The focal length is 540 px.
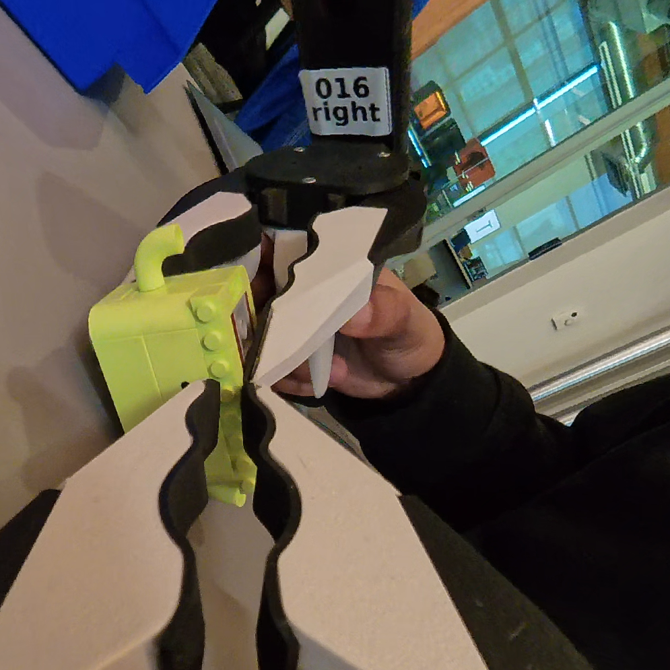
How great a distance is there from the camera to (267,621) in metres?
0.178

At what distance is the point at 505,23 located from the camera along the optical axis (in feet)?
18.336

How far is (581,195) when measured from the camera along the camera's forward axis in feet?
15.467

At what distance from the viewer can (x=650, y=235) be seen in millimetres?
2950

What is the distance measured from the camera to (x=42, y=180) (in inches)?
8.22

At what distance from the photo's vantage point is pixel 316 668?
0.062 meters

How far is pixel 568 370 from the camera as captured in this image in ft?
10.387

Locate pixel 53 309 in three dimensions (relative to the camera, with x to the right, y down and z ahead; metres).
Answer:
(-0.095, -0.008, 0.174)

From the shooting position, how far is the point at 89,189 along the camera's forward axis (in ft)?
0.777

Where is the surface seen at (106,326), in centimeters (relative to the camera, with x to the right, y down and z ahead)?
(-6.3, -0.2, 14.1)

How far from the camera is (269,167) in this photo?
0.842 feet
